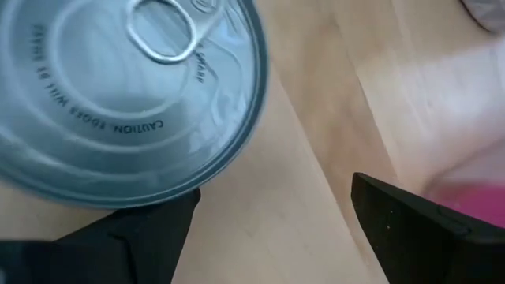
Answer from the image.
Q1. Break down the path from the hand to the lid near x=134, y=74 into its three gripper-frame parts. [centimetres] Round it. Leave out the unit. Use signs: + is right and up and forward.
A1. (-4, 5, -2)

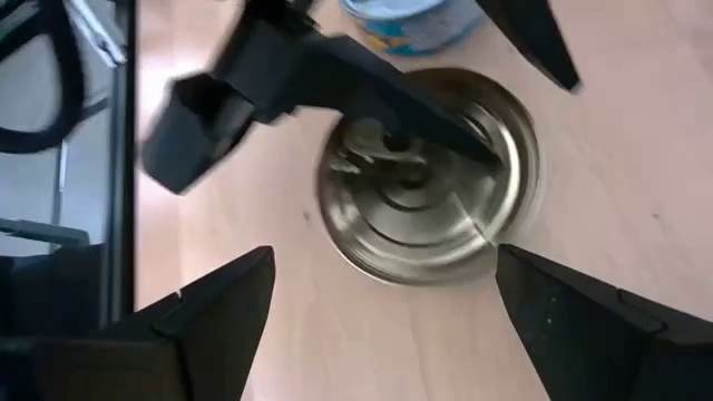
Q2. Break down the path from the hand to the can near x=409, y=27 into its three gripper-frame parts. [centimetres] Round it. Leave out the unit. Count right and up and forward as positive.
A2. (2, 7, 9)

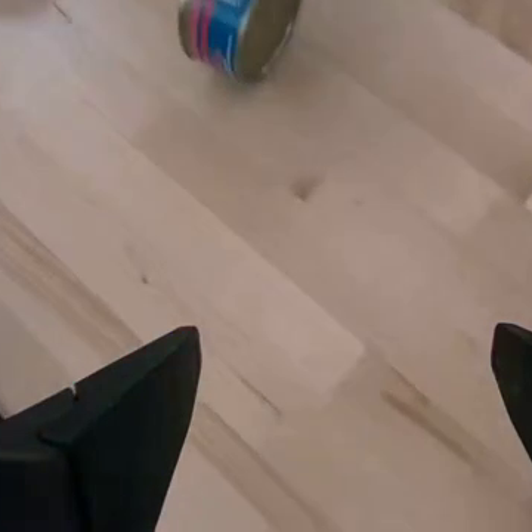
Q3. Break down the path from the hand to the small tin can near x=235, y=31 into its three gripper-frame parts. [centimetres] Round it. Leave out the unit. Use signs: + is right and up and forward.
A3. (-5, 9, 23)

